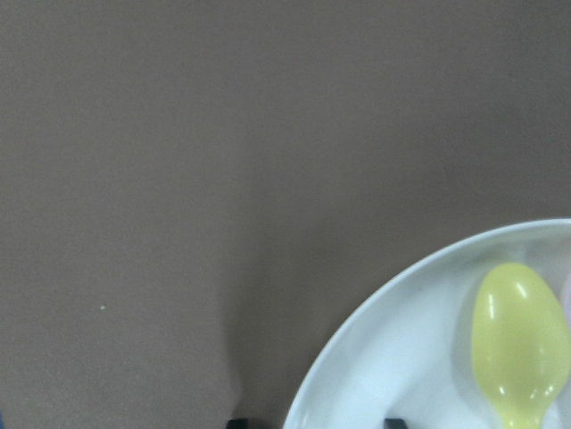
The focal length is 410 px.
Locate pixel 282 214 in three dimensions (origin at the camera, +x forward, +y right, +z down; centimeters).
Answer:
(14.9, -0.1, 0.0)

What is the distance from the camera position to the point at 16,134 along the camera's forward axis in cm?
14.3

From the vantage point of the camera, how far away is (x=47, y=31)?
141 mm

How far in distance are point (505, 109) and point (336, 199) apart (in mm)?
69

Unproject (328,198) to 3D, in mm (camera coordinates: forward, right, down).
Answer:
(150, 16, -6)

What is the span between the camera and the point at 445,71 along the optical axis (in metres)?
0.15

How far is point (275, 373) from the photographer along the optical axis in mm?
154

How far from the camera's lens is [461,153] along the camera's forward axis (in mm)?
151

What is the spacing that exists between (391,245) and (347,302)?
0.03 metres

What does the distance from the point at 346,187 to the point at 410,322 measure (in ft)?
0.18

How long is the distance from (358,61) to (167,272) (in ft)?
0.33

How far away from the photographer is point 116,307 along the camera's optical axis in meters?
0.15

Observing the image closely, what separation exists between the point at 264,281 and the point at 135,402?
0.215 ft

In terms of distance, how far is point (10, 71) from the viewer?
0.14 metres

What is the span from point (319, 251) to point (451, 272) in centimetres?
4.8

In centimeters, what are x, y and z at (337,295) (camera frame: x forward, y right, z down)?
(15.3, 1.9, 2.9)

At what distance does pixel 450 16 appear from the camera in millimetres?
147

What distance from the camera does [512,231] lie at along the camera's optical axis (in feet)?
0.49
